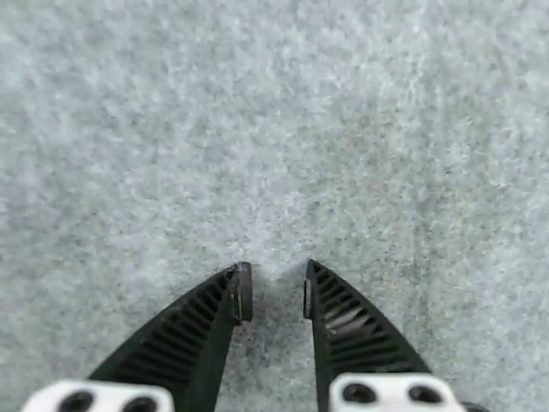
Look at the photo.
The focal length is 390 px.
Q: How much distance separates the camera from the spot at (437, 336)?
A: ~13.8 centimetres
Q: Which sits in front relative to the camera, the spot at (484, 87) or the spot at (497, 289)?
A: the spot at (484, 87)
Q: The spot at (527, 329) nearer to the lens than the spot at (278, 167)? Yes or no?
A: no
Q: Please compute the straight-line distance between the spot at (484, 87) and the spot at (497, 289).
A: ~6.8 centimetres
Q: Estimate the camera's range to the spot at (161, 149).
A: ~10.9 centimetres
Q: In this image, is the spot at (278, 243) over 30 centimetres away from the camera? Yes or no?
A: no
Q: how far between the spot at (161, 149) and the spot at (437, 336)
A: ~11.2 centimetres
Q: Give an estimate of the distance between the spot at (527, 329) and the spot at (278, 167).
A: ~10.9 centimetres
